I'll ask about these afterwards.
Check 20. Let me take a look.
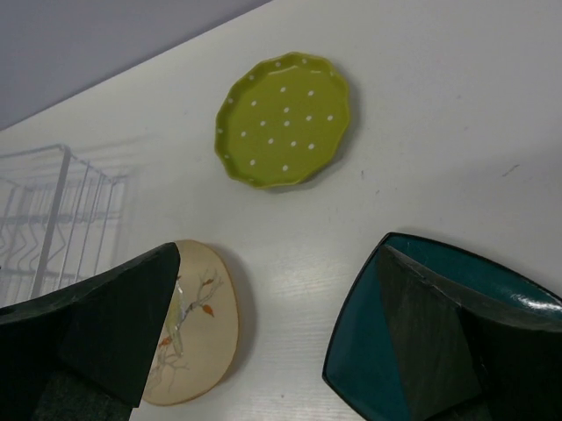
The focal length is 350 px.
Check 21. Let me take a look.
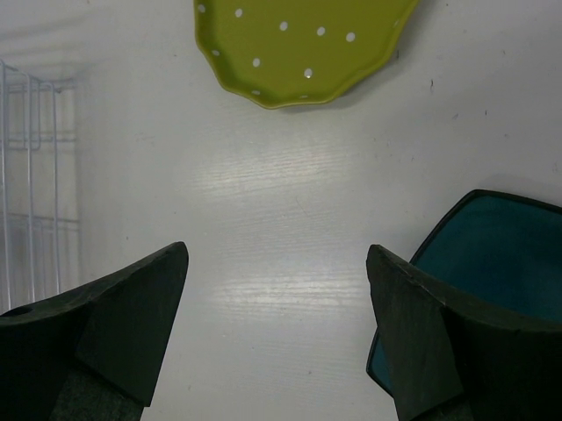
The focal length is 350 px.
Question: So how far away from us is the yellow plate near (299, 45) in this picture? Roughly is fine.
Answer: 0.29 m

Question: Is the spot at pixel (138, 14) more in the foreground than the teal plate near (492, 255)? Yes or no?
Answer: no

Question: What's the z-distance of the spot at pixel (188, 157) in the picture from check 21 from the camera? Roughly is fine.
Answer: 0.35 m

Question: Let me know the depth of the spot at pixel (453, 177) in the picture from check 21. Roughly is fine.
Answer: 0.26 m

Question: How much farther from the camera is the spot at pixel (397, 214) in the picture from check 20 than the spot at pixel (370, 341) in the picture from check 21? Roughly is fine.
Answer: 0.09 m

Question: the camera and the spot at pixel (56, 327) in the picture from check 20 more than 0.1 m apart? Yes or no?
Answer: no

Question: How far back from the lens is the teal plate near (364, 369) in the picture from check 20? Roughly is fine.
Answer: 0.34 m

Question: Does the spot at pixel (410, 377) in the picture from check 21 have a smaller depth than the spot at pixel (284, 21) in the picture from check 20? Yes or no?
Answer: yes

